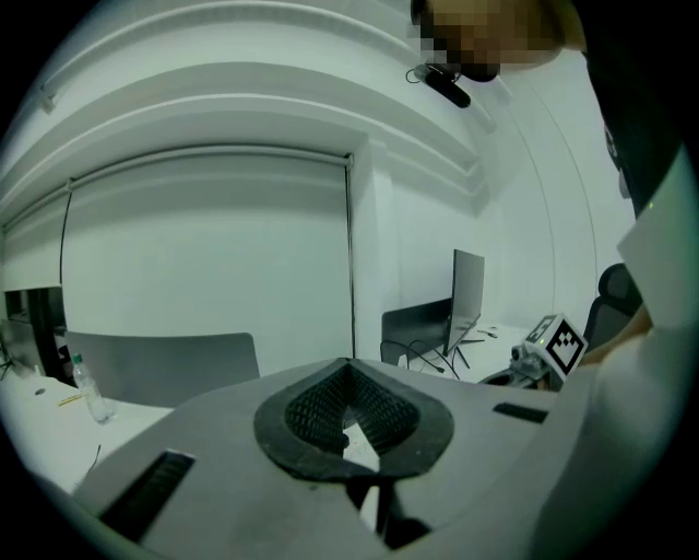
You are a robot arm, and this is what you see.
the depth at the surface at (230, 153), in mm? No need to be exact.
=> 556 millimetres
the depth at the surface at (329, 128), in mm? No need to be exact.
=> 574 millimetres
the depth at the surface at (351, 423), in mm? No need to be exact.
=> 333 millimetres
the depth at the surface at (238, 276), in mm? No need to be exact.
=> 609 millimetres
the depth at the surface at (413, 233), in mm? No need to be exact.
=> 743 millimetres
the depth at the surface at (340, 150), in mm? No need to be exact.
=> 726 millimetres
